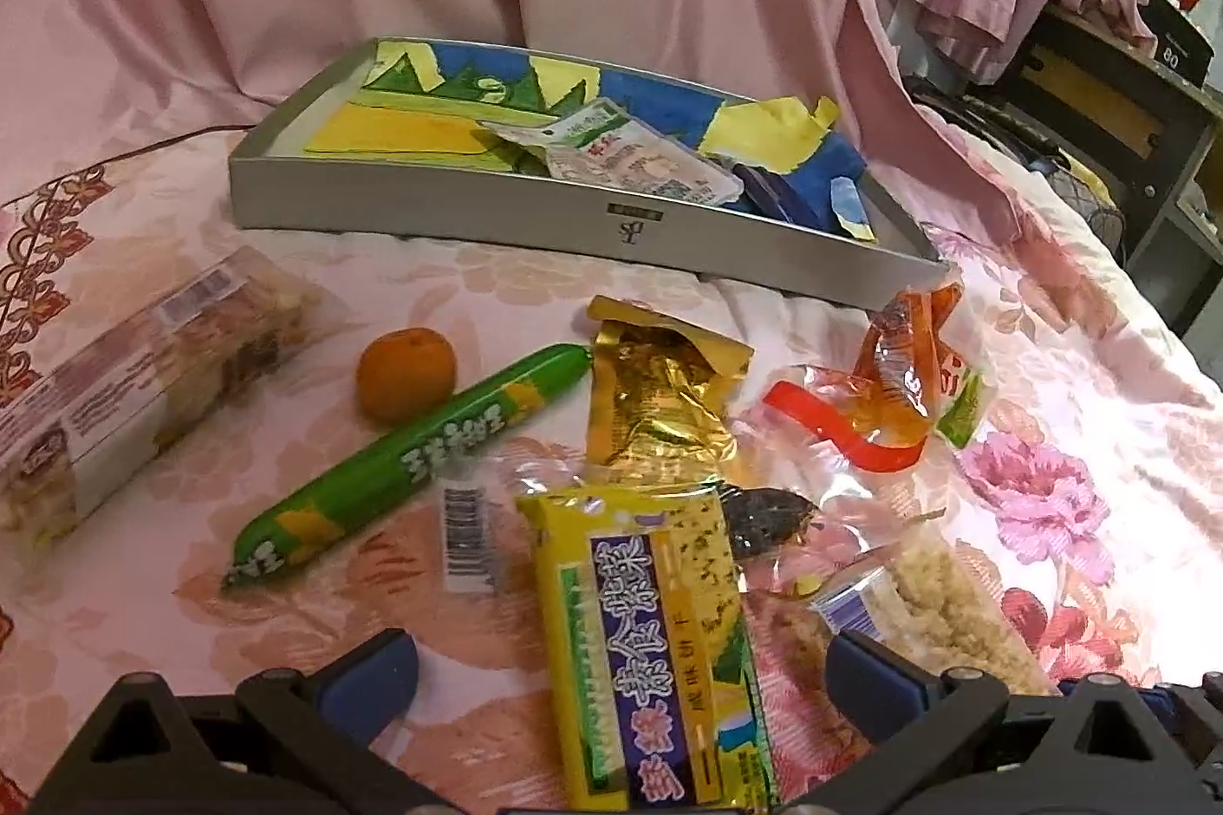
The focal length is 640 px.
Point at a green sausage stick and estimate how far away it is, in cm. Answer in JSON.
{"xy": [411, 459], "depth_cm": 17.6}
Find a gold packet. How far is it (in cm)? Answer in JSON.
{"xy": [662, 399], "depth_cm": 22.0}
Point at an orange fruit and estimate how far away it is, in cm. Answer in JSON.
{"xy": [406, 373], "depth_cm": 18.9}
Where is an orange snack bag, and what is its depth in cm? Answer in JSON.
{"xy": [905, 381], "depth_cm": 23.2}
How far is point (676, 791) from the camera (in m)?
0.14
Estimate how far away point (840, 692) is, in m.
0.12
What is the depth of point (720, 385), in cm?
23.9
